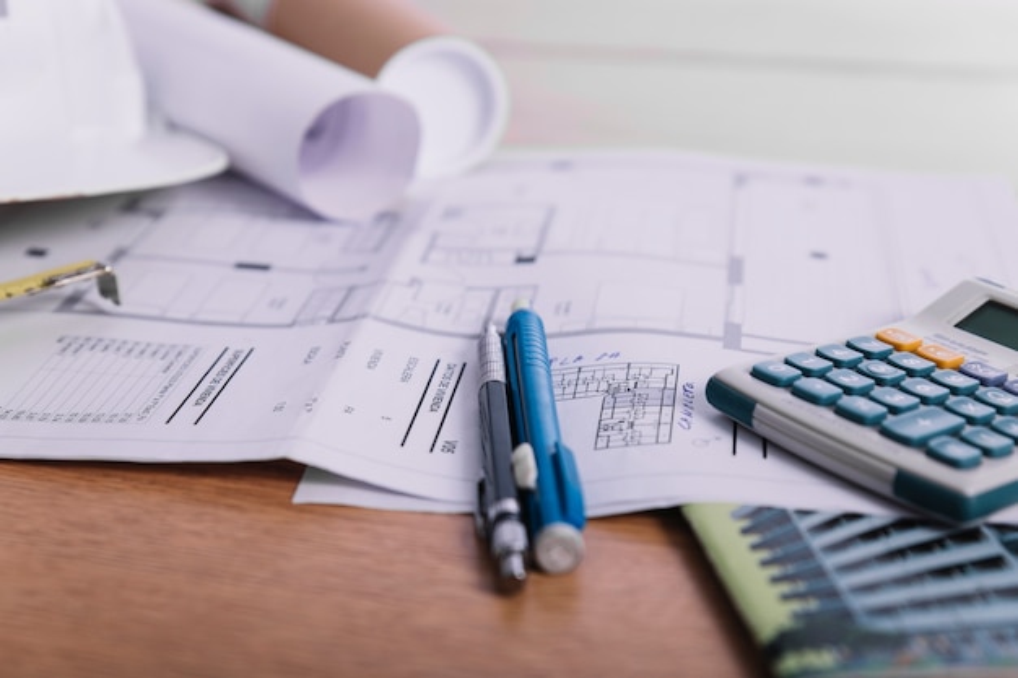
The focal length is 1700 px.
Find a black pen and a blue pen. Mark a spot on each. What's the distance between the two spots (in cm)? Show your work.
Black pen: at (500, 467), depth ~ 51.6 cm
Blue pen: at (543, 449), depth ~ 52.1 cm
Gap in the image plane ~ 1.4 cm
Depth gap = 52.1 - 51.6 = 0.5 cm
Total distance = sqrt(gap in the image plane**2 + depth gap**2) = sqrt(1.4**2 + 0.5**2) = 1.5 cm
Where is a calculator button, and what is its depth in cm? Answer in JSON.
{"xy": [921, 426], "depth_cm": 51.3}
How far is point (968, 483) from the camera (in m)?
0.49
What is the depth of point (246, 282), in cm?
68.0
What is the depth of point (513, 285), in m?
0.67
